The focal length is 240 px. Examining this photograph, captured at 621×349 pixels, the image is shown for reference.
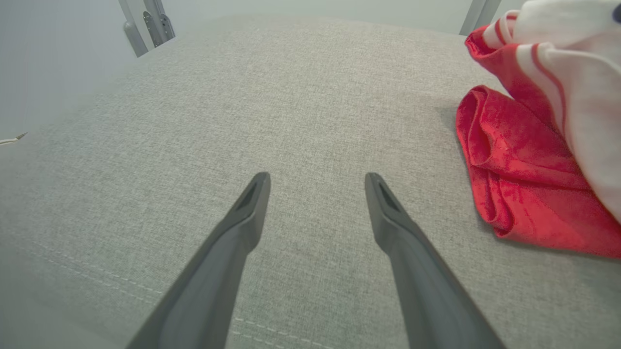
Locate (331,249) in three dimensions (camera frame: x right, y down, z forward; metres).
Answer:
(0.012, 0.052, 0.143)

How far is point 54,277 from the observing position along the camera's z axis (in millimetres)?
135

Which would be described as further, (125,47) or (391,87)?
(125,47)

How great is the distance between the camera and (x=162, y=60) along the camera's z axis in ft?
0.966

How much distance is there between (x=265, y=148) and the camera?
0.187 m

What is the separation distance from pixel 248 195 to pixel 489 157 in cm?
15.8

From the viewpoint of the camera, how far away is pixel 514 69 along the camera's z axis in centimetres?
14.3

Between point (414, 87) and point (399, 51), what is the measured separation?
88mm

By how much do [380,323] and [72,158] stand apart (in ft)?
0.845

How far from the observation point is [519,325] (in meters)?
0.121

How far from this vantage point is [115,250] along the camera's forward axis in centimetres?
14.4

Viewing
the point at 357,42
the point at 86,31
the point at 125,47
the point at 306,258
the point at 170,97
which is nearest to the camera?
the point at 306,258

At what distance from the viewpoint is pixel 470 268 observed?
0.137 m

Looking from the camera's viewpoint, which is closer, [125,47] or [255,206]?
[255,206]

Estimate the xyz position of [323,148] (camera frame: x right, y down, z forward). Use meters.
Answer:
(0.009, -0.013, 0.188)

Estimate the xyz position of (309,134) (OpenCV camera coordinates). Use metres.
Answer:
(-0.002, -0.024, 0.196)

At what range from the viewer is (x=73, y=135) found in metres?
0.202

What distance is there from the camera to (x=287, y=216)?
15.5 centimetres

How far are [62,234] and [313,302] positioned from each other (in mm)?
175

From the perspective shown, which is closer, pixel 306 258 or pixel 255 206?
pixel 255 206

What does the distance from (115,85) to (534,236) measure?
39.9cm

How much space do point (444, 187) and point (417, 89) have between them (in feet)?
0.384

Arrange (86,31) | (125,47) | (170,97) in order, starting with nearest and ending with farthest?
(170,97), (86,31), (125,47)
